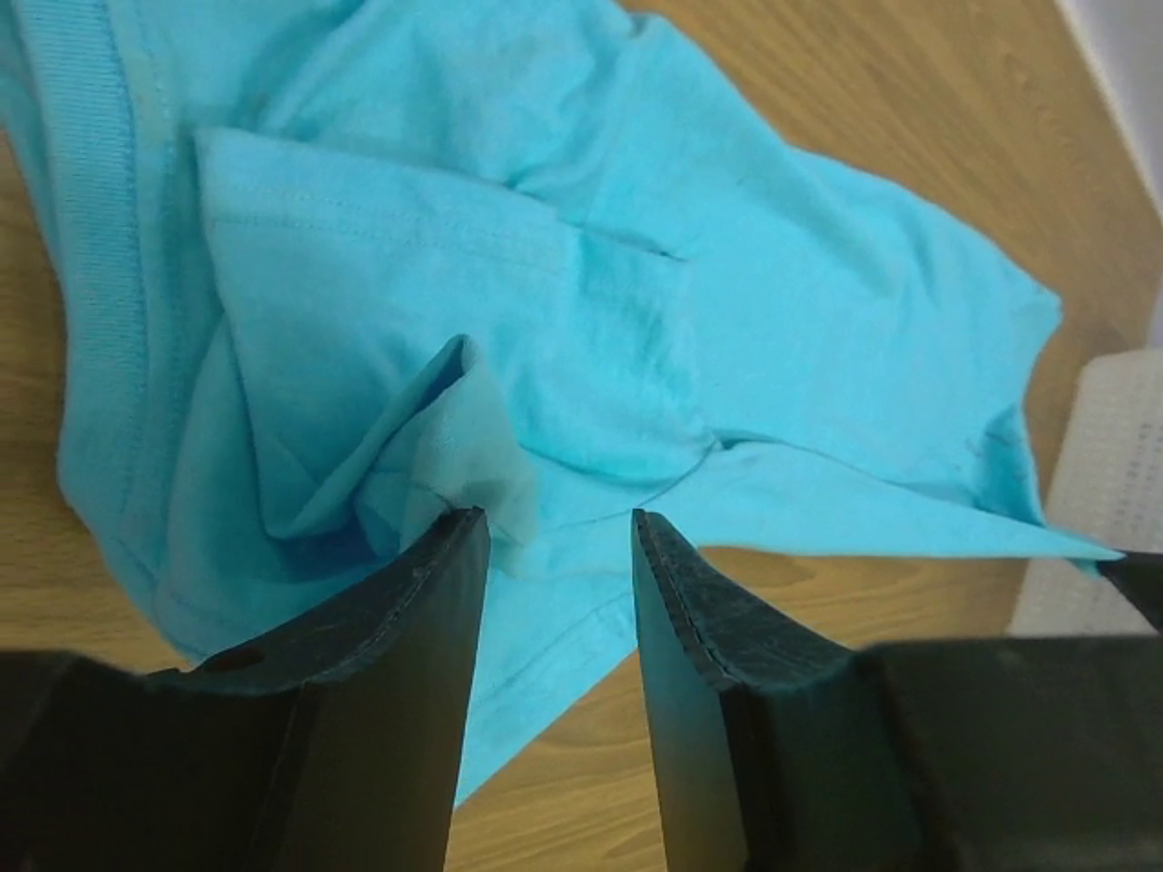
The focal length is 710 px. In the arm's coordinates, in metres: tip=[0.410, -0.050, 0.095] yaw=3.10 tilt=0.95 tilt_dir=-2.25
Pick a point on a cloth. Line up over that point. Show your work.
Cloth: pixel (402, 262)
Where the gripper would land: (499, 502)
Offset right in the picture ≈ -0.006 m
Offset up in the picture ≈ 0.057 m
Picture right, in the arm's axes = (cos(yaw), sin(yaw)) = (cos(3.10), sin(3.10)) = (-0.999, 0.042)
Picture up, in the arm's axes = (-sin(yaw), cos(yaw)) = (-0.042, -0.999)
Move = offset right × picture right + offset up × picture up = -0.006 × (-0.999, 0.042) + 0.057 × (-0.042, -0.999) = (0.004, -0.057) m
Goal = tip + move = (0.410, -0.050) + (0.004, -0.057) = (0.414, -0.107) m
Distance to move = √(0.004² + (-0.057)²) = 0.057 m
Already lined up (within 0.02 m)? 0.057 ≥ 0.02, so no
